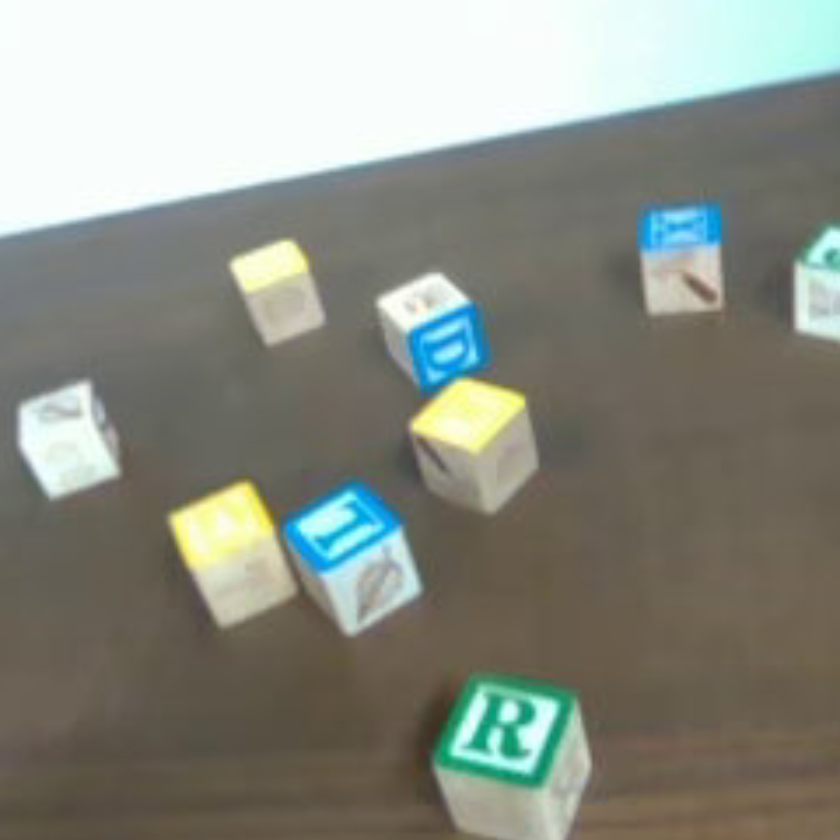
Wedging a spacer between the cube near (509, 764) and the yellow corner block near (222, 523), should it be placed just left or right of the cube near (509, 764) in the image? left
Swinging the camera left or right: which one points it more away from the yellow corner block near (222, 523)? right
